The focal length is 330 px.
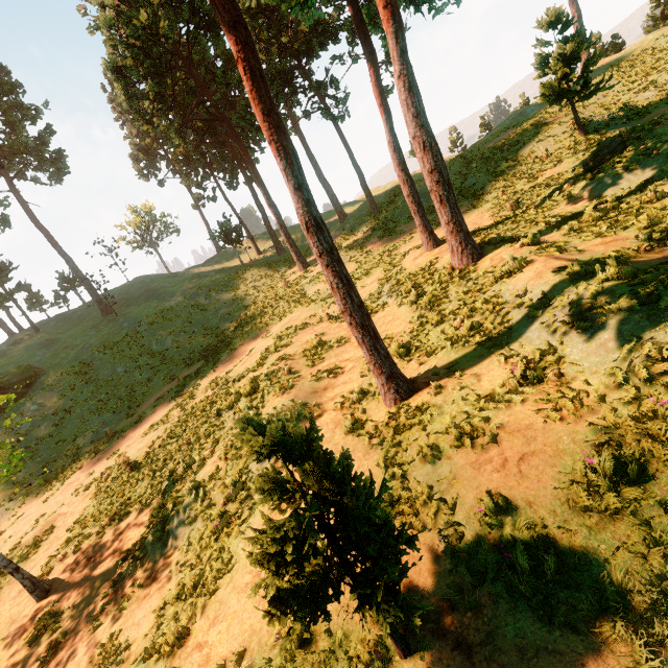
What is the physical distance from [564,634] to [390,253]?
1921 centimetres

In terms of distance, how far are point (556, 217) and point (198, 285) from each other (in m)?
33.3

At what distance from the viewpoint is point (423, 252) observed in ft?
54.2

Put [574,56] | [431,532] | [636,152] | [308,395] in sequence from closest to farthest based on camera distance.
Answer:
[431,532] → [308,395] → [636,152] → [574,56]

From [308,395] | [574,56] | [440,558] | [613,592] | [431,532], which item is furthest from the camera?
[574,56]

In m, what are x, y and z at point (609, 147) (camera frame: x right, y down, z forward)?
(11.11, -7.53, 13.49)

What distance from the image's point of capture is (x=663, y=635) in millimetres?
3150

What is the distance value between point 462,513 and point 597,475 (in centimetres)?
187

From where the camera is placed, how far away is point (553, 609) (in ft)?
12.0

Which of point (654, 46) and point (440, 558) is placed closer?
point (440, 558)

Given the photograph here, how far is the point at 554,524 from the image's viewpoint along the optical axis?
433cm

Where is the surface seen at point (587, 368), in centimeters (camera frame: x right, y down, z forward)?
(444, 61, 586)

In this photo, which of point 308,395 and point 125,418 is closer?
point 308,395

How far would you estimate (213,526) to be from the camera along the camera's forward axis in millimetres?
8281

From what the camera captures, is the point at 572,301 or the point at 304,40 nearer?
the point at 572,301

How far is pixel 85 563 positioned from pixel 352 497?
13.0 metres

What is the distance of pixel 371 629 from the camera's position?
4.58 metres

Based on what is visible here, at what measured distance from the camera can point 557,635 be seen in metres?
3.50

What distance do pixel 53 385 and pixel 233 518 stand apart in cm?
3003

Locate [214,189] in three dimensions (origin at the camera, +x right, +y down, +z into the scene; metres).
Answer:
(-15.33, -18.54, 42.84)

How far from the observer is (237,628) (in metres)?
5.55

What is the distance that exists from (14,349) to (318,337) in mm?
44725

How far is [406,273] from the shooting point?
1525cm
